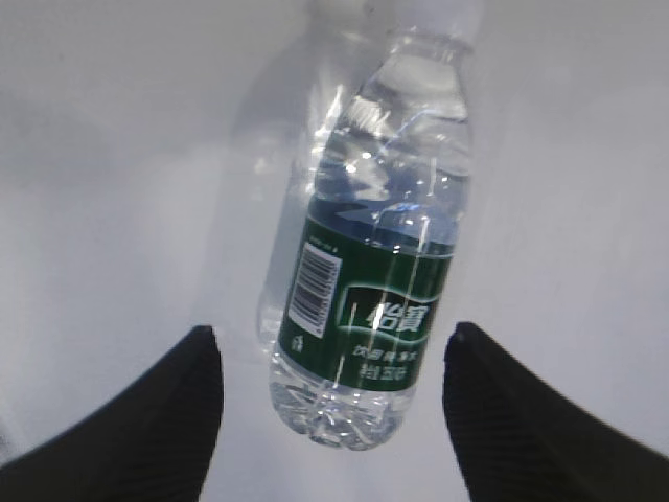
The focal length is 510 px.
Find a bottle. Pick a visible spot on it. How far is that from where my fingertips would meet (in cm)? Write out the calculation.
Where the fingertips would meet: pixel (332, 338), depth ≈ 12.1 cm
Bottle: pixel (387, 204), depth ≈ 18.2 cm
Forward = object depth − fingertip depth = 18.2 − 12.1 = 6.1 cm
Right of the fingertips ≈ 1.9 cm
Down from the fingertips ≈ -3.5 cm
Straight-line distance = √(forward² + right² + down²) = √(6.1² + 1.9² + (-3.5)²) = 7.3 cm
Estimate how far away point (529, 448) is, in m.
0.07
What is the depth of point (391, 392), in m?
0.19
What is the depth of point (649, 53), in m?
0.24
